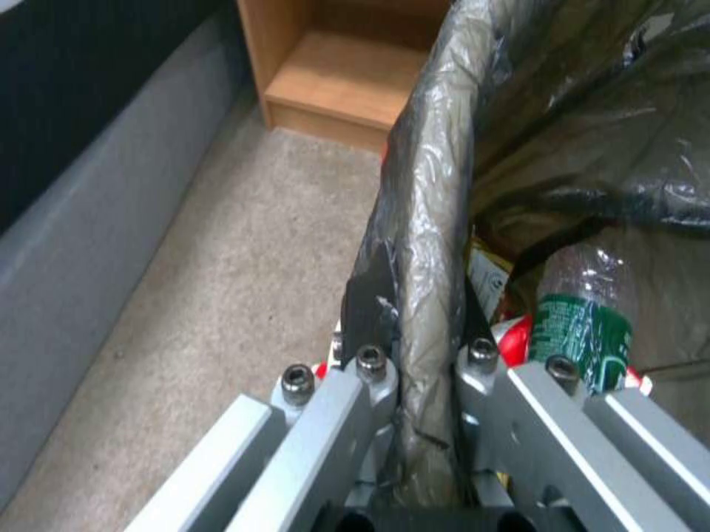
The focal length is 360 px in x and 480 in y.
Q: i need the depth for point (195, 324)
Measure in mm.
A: 570 millimetres or so.
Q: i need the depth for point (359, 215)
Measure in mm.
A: 653 millimetres or so.
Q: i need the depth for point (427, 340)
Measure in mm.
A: 95 millimetres or so.
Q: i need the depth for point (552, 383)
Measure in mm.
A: 79 millimetres or so.
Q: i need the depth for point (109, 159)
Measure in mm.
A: 491 millimetres or so.
